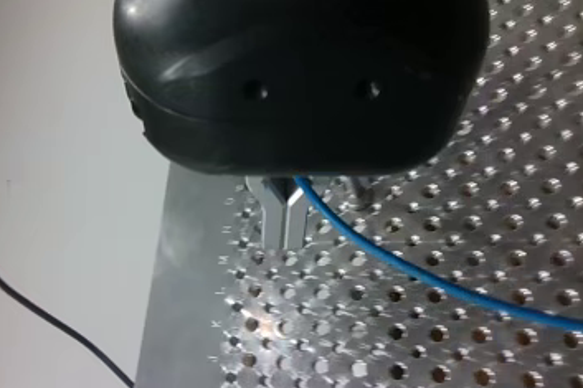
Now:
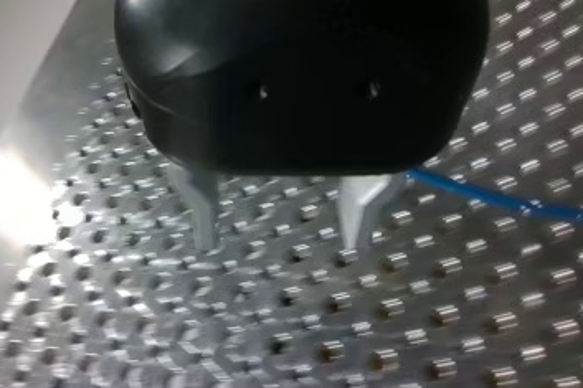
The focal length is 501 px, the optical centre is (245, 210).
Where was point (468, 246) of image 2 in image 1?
out of view
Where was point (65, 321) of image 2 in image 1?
out of view
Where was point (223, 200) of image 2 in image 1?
[393, 286]
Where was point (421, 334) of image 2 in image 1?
out of view
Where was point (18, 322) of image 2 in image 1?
out of view
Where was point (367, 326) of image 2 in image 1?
out of view
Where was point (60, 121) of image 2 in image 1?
[212, 213]
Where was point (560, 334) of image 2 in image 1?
out of view
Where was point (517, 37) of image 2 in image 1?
out of view
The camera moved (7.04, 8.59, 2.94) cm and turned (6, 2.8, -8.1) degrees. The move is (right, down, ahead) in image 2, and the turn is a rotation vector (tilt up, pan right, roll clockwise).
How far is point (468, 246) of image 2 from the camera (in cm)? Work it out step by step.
Match in image 1: out of view, so can't triangulate
Depth by eye ≈ 20.5 cm
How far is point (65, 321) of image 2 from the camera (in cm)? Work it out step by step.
Match in image 1: out of view, so can't triangulate
Depth by eye ≈ 23.3 cm
